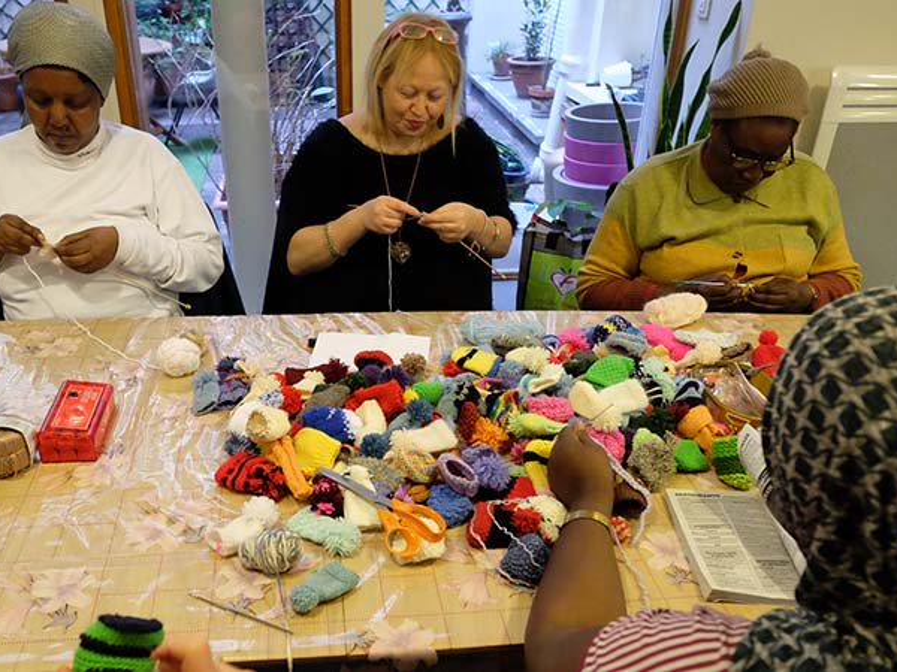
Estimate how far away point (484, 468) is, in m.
1.177
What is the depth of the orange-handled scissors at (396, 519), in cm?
108.1
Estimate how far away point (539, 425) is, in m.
1.253
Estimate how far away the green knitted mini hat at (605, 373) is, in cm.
139.0
